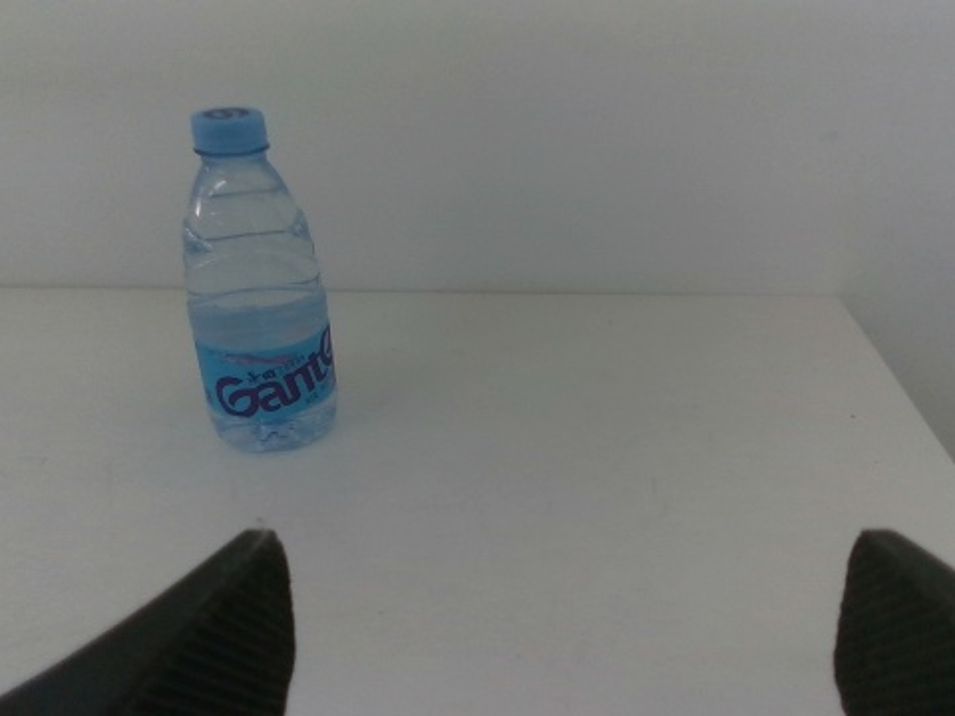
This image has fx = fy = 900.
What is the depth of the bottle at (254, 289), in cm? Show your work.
Physical size ≈ 16.6 cm
Edges: (230, 108), (276, 449)
Apparent size = √((276 - 230)² + (449 - 108)²) = 344 px
Depth = focal length · physical size / apparent size = 900 · 16.6 / 344 = 43.4 cm
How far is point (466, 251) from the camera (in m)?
0.632
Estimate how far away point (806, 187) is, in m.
0.603
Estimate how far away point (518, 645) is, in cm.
34.2
